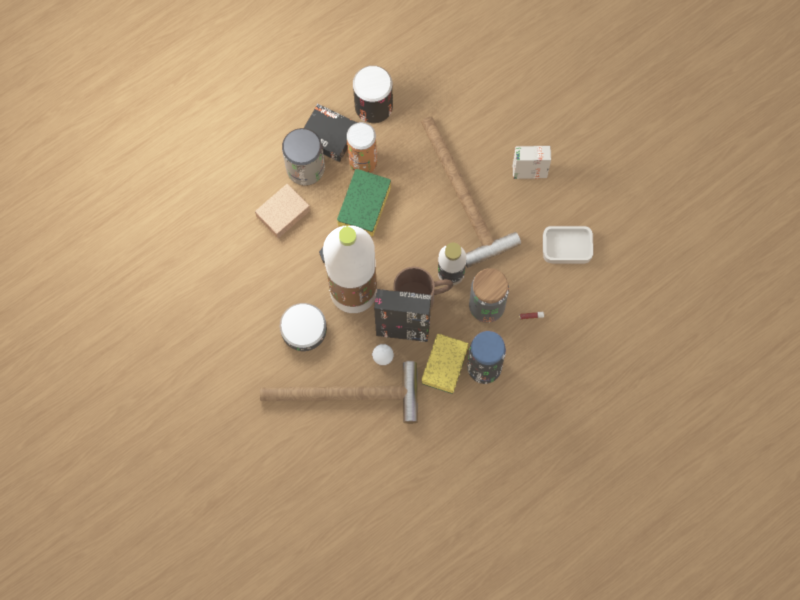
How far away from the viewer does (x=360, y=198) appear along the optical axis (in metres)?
2.867

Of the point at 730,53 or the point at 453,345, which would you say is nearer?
the point at 453,345

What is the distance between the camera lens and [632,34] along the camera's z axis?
3000 mm

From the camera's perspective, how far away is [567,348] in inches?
110.76

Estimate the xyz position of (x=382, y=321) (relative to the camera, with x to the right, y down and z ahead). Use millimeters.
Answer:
(-31, 38, 2724)

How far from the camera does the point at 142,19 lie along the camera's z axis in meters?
3.015

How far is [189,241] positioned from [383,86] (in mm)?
466

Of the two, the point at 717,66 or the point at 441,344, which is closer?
the point at 441,344

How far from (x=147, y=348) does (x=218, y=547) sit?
0.393m

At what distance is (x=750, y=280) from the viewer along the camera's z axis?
285.0cm

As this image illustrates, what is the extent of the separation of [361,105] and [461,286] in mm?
390

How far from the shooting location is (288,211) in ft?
9.397

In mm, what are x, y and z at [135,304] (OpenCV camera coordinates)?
(-491, 8, 2843)

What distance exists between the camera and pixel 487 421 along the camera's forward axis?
2.774m

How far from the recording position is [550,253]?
286.4 centimetres

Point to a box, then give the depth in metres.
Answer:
(531,162), 2.835 metres

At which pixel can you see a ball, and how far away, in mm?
[383, 354], 2773 mm

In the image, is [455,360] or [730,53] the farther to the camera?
[730,53]

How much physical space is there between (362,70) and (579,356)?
0.668 m
